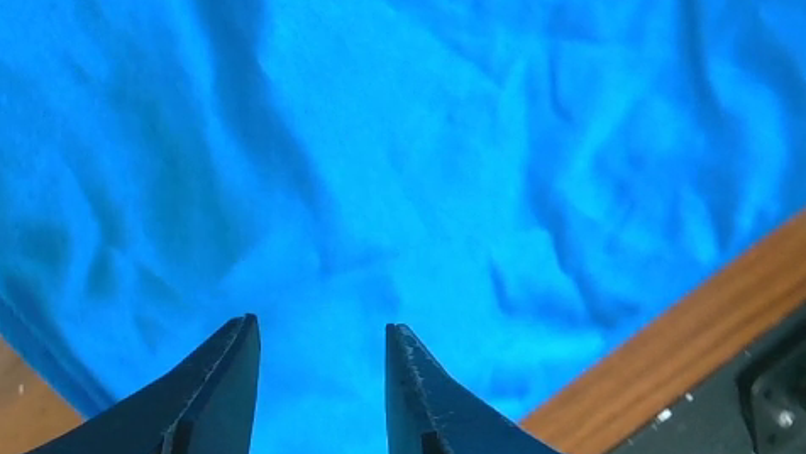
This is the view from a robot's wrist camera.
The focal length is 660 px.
the cloth at (474, 78) lateral side vs the fingertips = right
the cloth at (474, 78) forward distance from tips along the gripper's pointing direction = 92 millimeters
